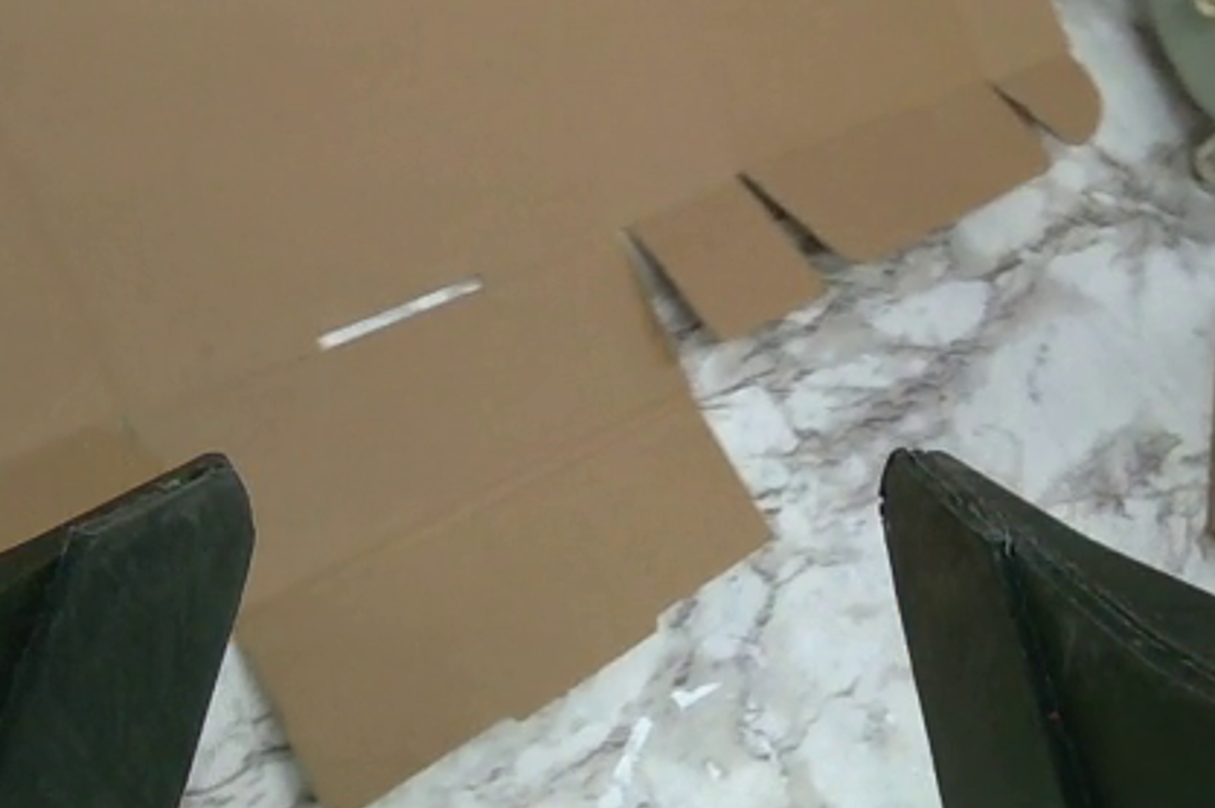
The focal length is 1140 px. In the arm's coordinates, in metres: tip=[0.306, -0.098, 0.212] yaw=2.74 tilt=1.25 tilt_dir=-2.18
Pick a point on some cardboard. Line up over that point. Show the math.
Cardboard: pixel (181, 1)
Where the gripper would land: (216, 599)
Offset right in the image ≈ -0.030 m
Offset up in the image ≈ 0.177 m
Image right, in the arm's axes = (cos(yaw), sin(yaw)) = (cos(2.74), sin(2.74)) = (-0.920, 0.391)
Image up, in the arm's axes = (-sin(yaw), cos(yaw)) = (-0.391, -0.920)
Move = offset right × image right + offset up × image up = -0.030 × (-0.920, 0.391) + 0.177 × (-0.391, -0.920) = (-0.042, -0.175) m
Target = tip + move = (0.306, -0.098) + (-0.042, -0.175) = (0.264, -0.273) m
Length of the move = √((-0.042)² + (-0.175)²) = 0.180 m
Lined up before the move (within 0.02 m)? 0.180 ≥ 0.02, so no
